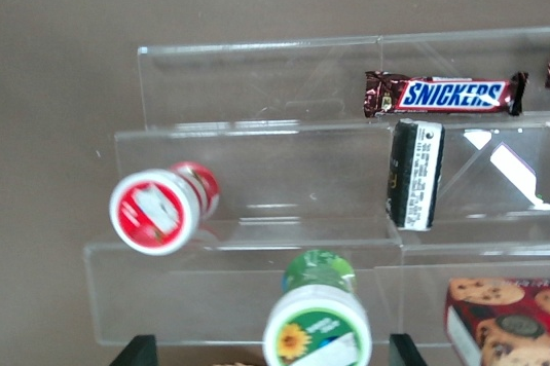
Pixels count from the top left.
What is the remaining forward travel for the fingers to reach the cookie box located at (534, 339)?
46 mm.
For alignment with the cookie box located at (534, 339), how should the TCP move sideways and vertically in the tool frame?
130 mm right, 24 mm down.
